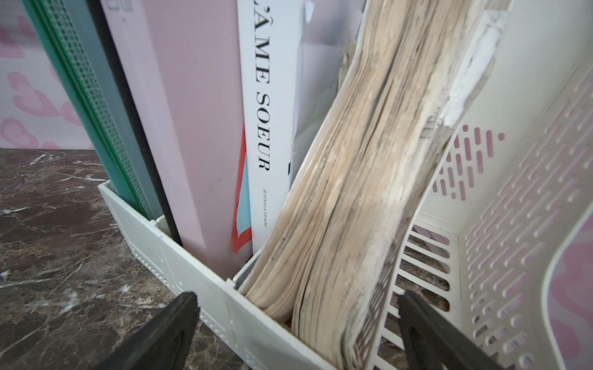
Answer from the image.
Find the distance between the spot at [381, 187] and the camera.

around 99mm

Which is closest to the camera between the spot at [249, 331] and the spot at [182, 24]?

the spot at [182, 24]

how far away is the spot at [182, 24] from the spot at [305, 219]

around 104mm

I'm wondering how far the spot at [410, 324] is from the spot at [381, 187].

around 55mm

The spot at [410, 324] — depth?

around 86mm

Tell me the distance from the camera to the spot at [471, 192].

around 253mm

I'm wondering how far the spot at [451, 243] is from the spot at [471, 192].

around 66mm

